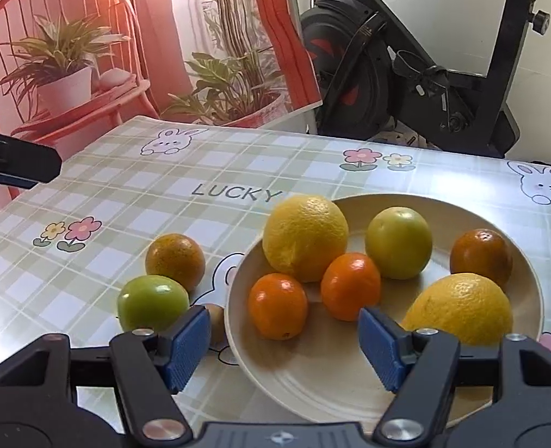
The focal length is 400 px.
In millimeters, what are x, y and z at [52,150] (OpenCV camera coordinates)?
(-114, -37, 182)

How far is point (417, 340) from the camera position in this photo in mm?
96

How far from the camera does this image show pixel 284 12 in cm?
109.1

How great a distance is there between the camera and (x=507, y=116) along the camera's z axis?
845mm

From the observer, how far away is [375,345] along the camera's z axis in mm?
111

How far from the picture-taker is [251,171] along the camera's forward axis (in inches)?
16.27

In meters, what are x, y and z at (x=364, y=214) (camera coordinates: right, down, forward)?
(0.067, -0.007, 0.301)

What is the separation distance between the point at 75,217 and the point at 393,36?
0.919 metres

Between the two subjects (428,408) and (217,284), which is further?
(217,284)

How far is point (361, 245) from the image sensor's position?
0.953 feet

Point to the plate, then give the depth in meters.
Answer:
[312,377], 0.212 meters

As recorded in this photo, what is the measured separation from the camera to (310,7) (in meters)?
1.140

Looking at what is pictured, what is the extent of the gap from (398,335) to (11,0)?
916 millimetres

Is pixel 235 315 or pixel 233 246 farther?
pixel 233 246

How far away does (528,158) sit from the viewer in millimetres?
1062

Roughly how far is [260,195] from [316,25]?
0.971 m

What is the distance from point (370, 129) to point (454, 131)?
31.9 cm
